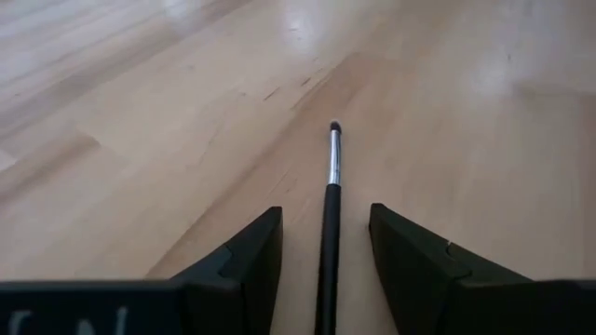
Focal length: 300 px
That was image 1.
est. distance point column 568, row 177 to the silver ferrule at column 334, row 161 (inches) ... 3
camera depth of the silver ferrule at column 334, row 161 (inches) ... 5
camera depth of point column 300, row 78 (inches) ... 6
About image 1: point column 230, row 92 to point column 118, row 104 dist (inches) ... 2
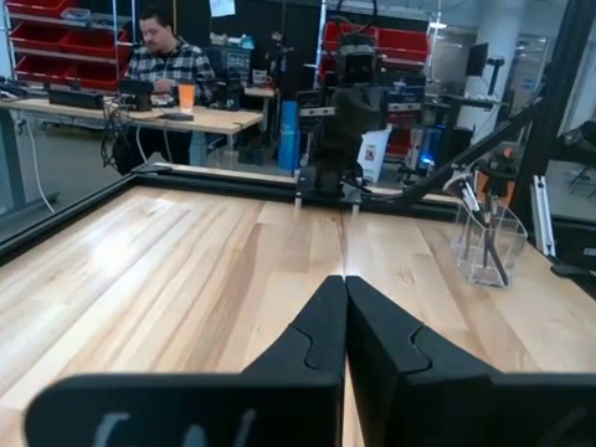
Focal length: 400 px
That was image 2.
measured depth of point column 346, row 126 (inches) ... 22
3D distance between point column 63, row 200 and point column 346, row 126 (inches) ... 101
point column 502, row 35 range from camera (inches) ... 146
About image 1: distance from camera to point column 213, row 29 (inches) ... 7
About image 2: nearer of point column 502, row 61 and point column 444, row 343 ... point column 444, row 343
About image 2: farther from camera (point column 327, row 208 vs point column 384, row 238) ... point column 327, row 208
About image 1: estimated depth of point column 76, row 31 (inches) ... 7
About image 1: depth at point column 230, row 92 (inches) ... 6
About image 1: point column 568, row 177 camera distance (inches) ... 4
